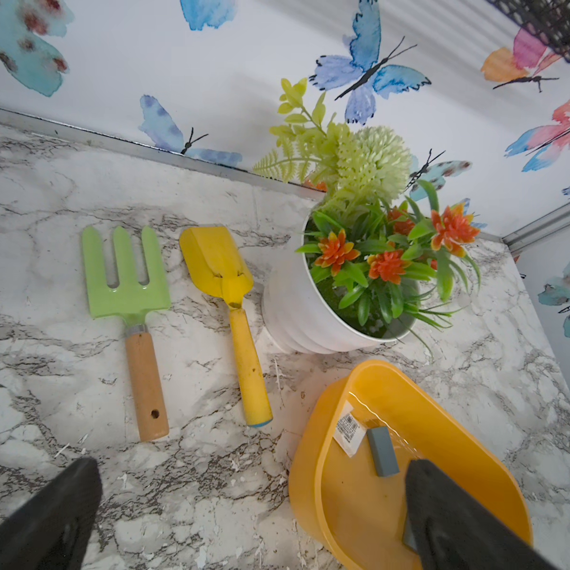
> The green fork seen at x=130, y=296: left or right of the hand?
Left for the green fork seen at x=130, y=296.
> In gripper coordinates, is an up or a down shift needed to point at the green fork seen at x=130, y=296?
Go down.
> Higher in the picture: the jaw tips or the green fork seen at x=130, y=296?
The green fork seen at x=130, y=296 is higher in the picture.
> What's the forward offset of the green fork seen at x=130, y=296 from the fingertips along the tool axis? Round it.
20 cm ahead.
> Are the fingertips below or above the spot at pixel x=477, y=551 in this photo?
The fingertips appear above the spot at pixel x=477, y=551 in the photo.
